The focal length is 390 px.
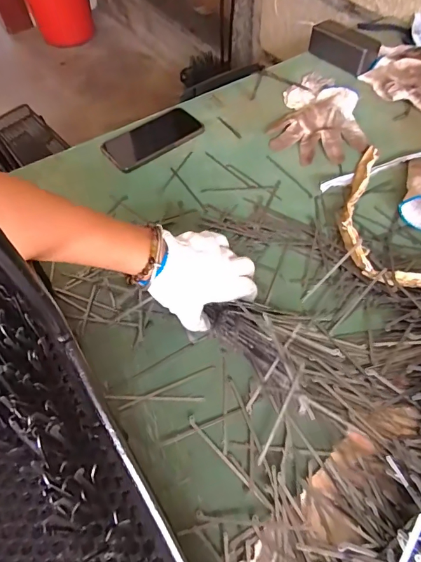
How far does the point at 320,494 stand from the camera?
0.354 m

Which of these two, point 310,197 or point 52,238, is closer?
point 52,238

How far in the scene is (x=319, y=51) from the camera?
2.521 feet

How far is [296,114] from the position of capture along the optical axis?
648 millimetres

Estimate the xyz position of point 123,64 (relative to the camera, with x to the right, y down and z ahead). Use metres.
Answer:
(-0.436, -1.089, 1.911)

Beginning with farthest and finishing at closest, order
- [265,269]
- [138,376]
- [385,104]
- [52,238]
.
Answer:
[385,104] > [265,269] > [138,376] > [52,238]

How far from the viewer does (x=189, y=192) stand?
0.573 meters

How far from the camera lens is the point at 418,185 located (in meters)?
0.537

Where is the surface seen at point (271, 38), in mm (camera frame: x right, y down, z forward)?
(200, -796, 1248)

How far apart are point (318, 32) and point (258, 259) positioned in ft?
1.784

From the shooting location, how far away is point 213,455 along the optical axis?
37.8cm

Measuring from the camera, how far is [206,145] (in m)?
0.632

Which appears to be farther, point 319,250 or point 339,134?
point 339,134

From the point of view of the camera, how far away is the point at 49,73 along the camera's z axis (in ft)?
6.176

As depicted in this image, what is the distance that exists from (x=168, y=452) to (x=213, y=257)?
0.645 ft

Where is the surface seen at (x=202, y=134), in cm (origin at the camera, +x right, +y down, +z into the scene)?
(-1.3, -24.7, 64.4)

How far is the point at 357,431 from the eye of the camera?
0.383 m

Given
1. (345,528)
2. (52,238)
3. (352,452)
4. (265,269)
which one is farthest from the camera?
(265,269)

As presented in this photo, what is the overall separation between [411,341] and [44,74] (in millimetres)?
2086

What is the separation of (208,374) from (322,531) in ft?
0.561

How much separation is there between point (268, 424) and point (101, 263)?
233 millimetres

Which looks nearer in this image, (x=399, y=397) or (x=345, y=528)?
(x=345, y=528)

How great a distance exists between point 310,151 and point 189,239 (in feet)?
1.051
